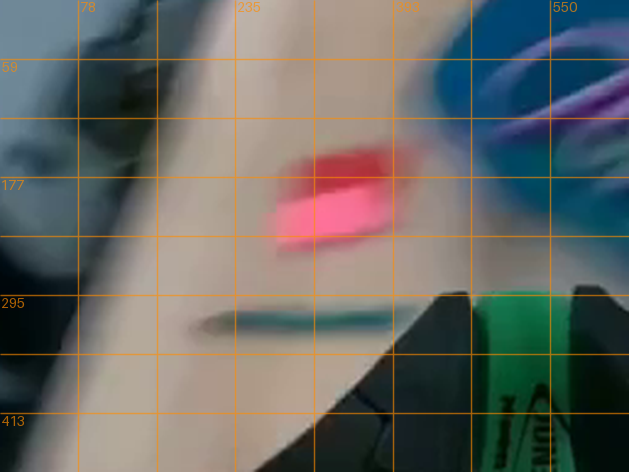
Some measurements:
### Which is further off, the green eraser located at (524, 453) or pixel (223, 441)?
pixel (223, 441)

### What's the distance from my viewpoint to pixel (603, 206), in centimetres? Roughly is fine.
28 centimeters

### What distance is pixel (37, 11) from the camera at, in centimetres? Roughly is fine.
183 centimeters

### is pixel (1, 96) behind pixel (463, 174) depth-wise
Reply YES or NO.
YES

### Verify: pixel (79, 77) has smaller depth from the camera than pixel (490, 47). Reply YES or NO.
NO

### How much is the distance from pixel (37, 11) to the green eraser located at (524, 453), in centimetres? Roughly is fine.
191 centimeters

